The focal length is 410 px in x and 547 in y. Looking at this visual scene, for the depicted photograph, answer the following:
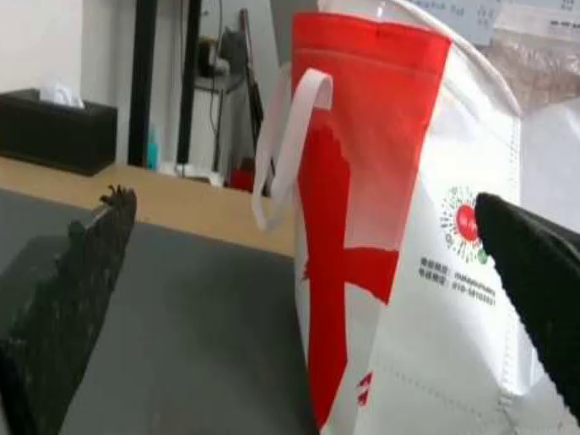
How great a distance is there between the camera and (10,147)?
788 millimetres

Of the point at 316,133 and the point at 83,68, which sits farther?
the point at 83,68

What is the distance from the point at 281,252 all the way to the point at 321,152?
0.376m

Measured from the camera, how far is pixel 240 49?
2658 mm

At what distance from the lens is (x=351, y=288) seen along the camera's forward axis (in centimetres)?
32.8

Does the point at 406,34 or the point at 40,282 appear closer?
the point at 40,282

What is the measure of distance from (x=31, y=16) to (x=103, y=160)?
0.282 metres

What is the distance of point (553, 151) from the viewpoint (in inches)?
11.71

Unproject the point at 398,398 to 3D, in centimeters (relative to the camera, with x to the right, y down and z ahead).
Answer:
(8.4, 10.6, 32.6)

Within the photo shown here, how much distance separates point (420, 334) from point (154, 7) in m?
0.916

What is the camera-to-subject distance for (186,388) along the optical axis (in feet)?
1.354

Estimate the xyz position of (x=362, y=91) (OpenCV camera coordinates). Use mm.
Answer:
(54, -71, 309)

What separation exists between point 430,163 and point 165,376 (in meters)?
0.300

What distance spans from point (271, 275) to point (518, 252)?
535 mm

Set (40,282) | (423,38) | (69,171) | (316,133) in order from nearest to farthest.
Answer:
(40,282)
(423,38)
(316,133)
(69,171)

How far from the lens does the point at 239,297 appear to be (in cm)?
56.2

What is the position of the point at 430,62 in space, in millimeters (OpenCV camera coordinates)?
(96, -80, 283)

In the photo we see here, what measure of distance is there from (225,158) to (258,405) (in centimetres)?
224.9

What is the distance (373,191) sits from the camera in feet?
1.019

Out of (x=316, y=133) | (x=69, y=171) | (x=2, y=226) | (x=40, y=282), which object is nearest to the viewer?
(x=40, y=282)

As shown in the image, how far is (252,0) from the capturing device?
282.8 centimetres

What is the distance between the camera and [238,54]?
2.635 m
